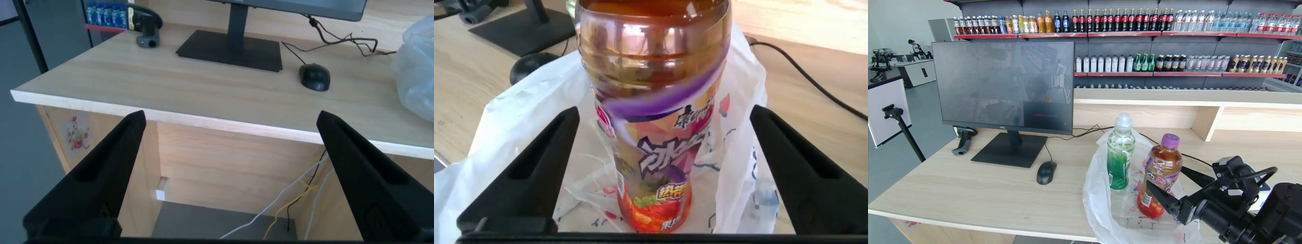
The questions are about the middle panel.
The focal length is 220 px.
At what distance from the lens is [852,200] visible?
0.223ft

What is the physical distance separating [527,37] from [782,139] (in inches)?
18.81

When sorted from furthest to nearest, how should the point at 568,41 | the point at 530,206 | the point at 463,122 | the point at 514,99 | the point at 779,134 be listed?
the point at 568,41
the point at 463,122
the point at 514,99
the point at 779,134
the point at 530,206

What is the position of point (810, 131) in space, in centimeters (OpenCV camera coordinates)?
(19.8, 1.0, 27.5)

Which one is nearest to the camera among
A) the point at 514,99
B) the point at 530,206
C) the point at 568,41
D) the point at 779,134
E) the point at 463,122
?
the point at 530,206

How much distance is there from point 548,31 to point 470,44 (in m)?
0.142

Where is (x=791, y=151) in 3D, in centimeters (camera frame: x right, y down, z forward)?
(5.6, 1.1, 8.9)

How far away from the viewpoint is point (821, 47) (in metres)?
0.425

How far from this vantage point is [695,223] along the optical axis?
192mm

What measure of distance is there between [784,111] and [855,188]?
0.257 m

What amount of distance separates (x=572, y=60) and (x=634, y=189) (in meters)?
0.151

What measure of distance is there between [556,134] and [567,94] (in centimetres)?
12.4

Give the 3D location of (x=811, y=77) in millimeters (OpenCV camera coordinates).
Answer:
(248, -72, 342)

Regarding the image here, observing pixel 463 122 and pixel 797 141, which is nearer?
pixel 797 141

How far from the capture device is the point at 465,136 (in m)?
0.260

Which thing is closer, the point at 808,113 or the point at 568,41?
the point at 808,113

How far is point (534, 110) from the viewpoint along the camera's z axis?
0.622 ft

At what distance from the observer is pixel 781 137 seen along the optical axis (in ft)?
0.317

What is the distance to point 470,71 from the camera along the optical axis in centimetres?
35.1

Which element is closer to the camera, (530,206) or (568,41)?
(530,206)

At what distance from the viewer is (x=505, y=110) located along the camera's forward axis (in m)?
0.186

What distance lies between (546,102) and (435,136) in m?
0.180

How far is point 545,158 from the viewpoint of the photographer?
8.2 cm
